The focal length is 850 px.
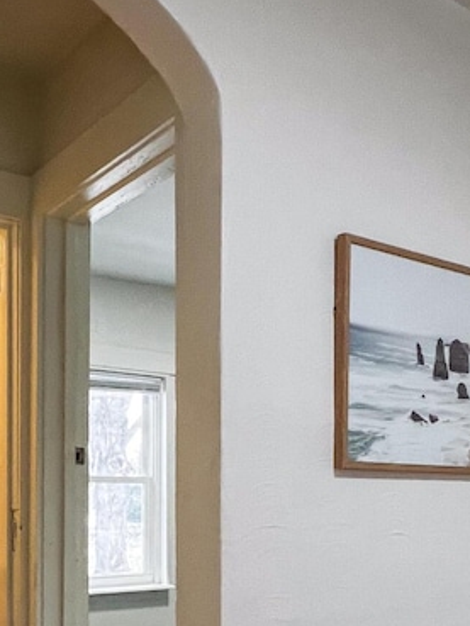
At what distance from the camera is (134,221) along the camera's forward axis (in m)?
4.36

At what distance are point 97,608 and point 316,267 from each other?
3.89 meters

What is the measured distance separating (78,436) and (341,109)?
50.4 inches

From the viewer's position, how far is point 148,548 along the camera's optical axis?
562 centimetres

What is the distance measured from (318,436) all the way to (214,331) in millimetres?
355

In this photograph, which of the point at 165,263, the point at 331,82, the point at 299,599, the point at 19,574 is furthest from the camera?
the point at 165,263

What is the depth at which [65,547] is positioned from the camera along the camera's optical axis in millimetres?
2618

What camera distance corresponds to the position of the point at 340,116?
2.17 meters

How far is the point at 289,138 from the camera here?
2054 millimetres

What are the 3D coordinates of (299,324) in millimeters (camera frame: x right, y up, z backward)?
(147, -34, -1981)

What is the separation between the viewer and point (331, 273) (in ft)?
6.77

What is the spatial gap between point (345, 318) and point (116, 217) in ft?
8.05

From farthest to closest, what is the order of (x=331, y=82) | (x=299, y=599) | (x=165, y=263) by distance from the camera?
1. (x=165, y=263)
2. (x=331, y=82)
3. (x=299, y=599)

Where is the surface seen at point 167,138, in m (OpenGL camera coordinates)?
(-0.18, 0.44, -2.32)

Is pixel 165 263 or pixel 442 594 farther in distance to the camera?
pixel 165 263

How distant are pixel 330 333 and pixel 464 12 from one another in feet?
3.63

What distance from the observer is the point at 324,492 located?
1.94 metres

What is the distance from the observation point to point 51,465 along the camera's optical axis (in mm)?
2658

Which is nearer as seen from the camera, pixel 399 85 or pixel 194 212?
pixel 194 212

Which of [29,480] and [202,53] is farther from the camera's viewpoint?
[29,480]

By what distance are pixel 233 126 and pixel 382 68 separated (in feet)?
1.81

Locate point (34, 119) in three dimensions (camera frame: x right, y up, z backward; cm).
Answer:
(-66, 62, -293)

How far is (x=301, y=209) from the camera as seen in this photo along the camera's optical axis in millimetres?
2042
